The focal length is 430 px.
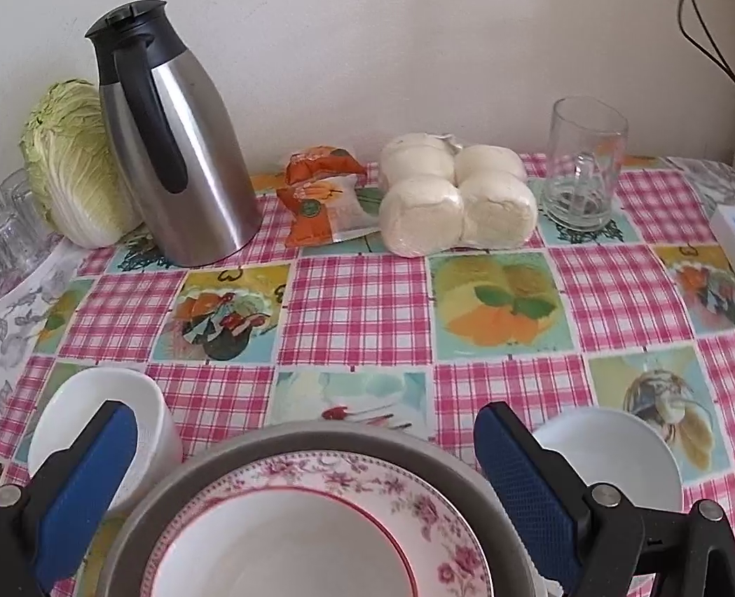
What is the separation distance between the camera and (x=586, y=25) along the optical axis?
40.9cm

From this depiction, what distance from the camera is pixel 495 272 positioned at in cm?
37.7

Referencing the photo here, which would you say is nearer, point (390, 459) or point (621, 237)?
point (390, 459)

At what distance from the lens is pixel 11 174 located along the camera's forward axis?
1.633 feet

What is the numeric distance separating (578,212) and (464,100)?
0.697 feet

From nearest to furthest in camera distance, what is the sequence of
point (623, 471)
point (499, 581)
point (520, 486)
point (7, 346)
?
point (520, 486), point (499, 581), point (623, 471), point (7, 346)

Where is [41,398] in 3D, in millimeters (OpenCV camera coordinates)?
(-313, 103, 323)

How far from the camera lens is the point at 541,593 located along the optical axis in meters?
0.156

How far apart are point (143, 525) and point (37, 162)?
0.379m

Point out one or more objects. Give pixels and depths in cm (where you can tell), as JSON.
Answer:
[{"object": "floral plate", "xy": [445, 547], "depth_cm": 19.6}, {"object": "red-rimmed bowl", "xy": [284, 596], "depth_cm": 19.3}, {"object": "round white bowl", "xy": [620, 463], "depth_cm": 21.9}, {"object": "desk", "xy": [361, 295], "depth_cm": 37.4}, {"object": "steel jug", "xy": [193, 169]}, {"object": "metal basin", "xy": [475, 495], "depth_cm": 20.0}]

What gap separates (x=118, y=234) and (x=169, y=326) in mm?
177

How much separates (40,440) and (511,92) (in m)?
0.617

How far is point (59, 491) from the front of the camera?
65 mm

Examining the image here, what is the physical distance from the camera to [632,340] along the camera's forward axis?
310mm

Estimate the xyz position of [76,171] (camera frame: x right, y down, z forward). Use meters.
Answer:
(-0.306, -0.137, 0.367)

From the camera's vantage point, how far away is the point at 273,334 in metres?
0.357

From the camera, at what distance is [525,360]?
1.037 feet

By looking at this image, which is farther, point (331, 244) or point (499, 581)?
point (331, 244)
